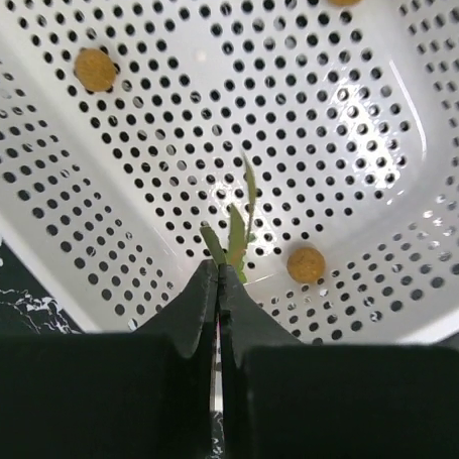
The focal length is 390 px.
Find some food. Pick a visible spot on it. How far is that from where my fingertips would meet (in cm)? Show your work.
Where the fingertips would meet: at (219, 271), depth ≈ 14.9 cm
Food: at (94, 66), depth ≈ 22.5 cm
Forward = object depth − fingertip depth = 22.5 − 14.9 = 7.6 cm
Right of the fingertips ≈ -7.3 cm
Down from the fingertips ≈ -10.8 cm
Total distance = √(forward² + right² + down²) = √(7.6² + (-7.3)² + (-10.8)²) = 15.1 cm
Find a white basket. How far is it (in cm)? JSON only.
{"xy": [382, 115], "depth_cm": 23.2}
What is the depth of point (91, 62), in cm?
22.4
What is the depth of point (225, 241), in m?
0.27
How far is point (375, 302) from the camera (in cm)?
21.6
